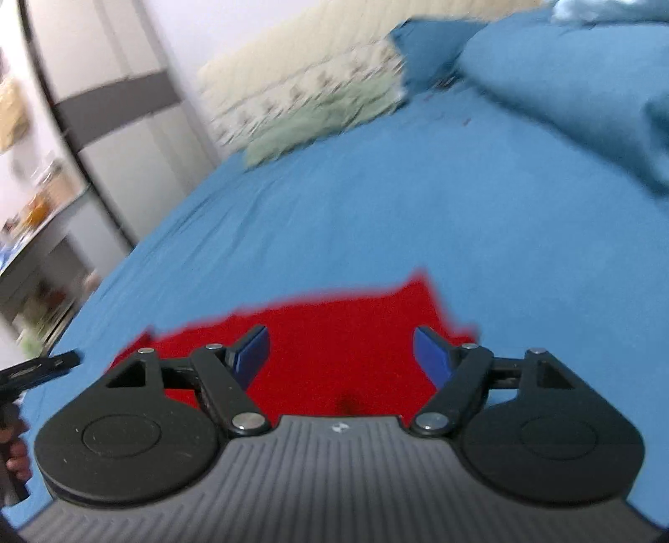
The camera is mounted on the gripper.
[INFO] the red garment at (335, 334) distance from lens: 27 cm
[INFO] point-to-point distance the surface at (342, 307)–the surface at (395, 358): 9 cm
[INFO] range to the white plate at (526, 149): No white plate in this image
